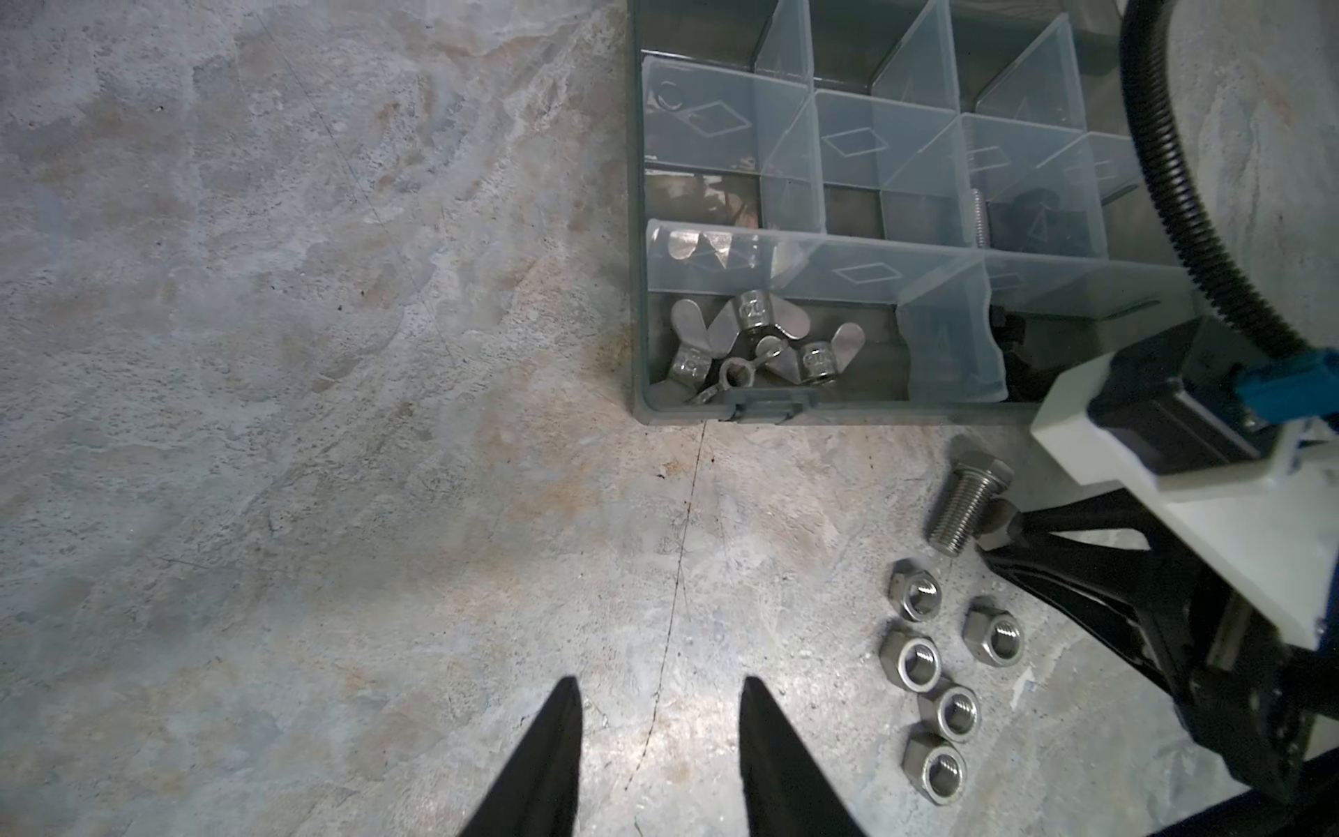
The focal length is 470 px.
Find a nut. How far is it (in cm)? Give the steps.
Pixel: (915, 656)
Edges: (898, 686), (923, 636)
Apparent span = √((923 − 898)² + (686 − 636)²) = 56 px
Real span ≈ 2.5 cm
Distance = focal length × real span / apparent span = 470 × 2.5 / 56 = 21.0 cm
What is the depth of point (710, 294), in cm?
23.5
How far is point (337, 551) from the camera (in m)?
0.192
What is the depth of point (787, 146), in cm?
21.6
